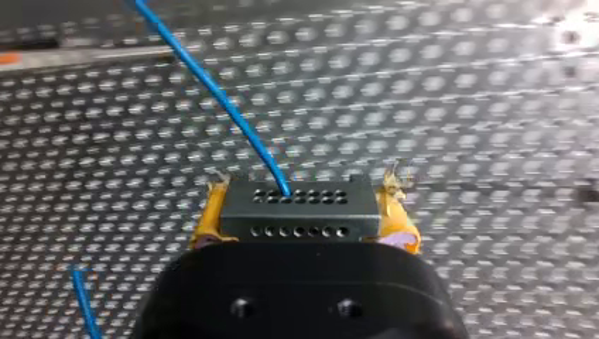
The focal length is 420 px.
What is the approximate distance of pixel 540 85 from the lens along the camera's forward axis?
0.877 feet

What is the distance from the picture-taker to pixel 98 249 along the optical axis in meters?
0.384

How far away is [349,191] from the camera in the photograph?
124mm

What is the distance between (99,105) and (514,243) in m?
0.330

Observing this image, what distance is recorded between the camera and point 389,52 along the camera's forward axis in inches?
10.99

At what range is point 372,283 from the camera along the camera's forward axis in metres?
0.077

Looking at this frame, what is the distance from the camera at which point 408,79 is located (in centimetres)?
28.2

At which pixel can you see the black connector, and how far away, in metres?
[283,225], 0.114 metres

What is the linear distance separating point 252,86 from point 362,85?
0.079 meters

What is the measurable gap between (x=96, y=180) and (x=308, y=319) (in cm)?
33.8

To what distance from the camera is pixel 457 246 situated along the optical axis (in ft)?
1.027

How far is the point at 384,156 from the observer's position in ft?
0.991

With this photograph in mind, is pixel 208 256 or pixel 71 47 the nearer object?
pixel 208 256

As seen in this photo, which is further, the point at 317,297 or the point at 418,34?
the point at 418,34

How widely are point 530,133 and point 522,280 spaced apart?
110 mm

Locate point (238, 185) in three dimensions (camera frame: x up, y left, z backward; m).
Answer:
(-0.003, 0.018, -0.129)

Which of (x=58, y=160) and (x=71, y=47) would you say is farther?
(x=58, y=160)

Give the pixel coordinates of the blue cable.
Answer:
(212, 89)

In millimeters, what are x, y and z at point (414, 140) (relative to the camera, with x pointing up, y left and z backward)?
(24, -81, -295)
